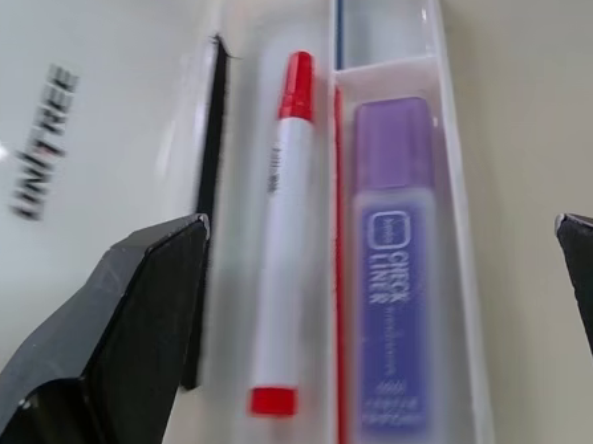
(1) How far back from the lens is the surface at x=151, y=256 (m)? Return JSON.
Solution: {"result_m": 0.080}
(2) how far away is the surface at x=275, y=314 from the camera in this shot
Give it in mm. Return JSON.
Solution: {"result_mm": 156}
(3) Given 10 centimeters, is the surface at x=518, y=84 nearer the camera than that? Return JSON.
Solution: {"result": false}
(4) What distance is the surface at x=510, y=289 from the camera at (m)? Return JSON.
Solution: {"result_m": 0.148}
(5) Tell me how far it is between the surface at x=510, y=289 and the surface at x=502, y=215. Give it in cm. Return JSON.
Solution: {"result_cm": 2.4}
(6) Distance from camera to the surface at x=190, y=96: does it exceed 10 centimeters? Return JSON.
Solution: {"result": true}
